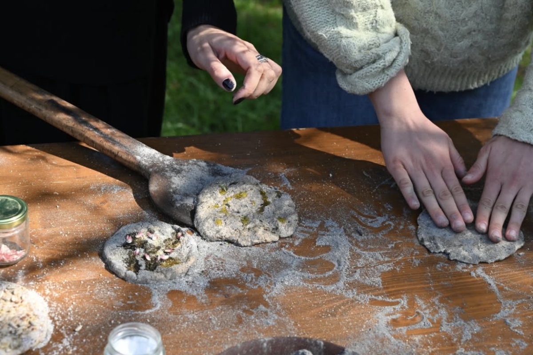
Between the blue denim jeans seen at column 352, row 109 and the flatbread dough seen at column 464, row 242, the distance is 38.4 centimeters.
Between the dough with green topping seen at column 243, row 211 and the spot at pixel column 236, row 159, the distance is 13.5 centimeters.
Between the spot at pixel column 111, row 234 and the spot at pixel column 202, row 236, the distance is 11.4 centimeters.
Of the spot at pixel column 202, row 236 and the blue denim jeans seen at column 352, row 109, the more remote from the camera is the blue denim jeans seen at column 352, row 109.
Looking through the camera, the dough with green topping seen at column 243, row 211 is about 115.8 centimeters away.
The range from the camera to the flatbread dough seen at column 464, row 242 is 115.6 centimeters.
